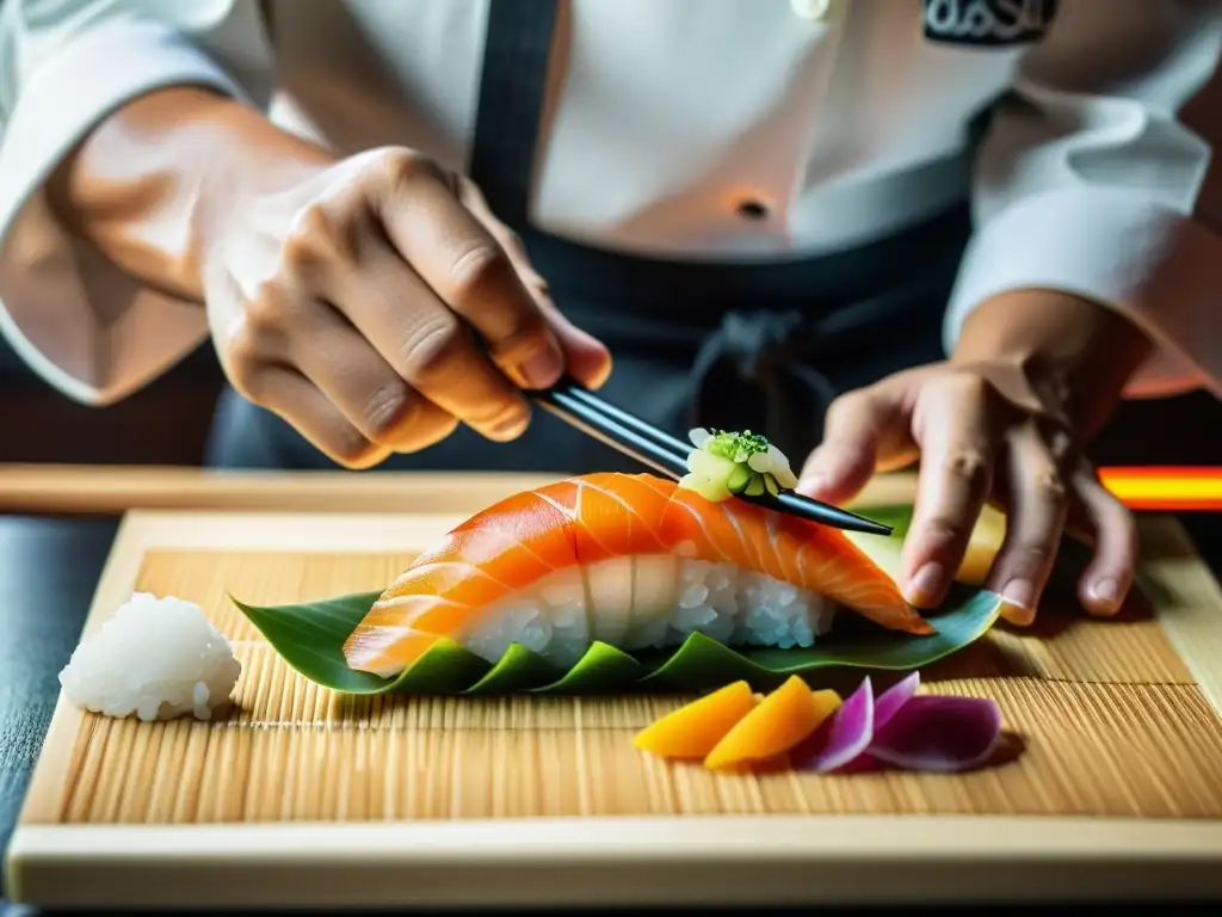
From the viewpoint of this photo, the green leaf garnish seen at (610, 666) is 20 in away.
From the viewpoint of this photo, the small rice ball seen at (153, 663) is 20 in away.
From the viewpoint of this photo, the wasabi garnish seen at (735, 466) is 21 in away.
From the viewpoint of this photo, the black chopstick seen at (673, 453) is 22 in away.
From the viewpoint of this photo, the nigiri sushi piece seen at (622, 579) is 21 in away.
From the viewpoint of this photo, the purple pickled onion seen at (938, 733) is 20 in away.
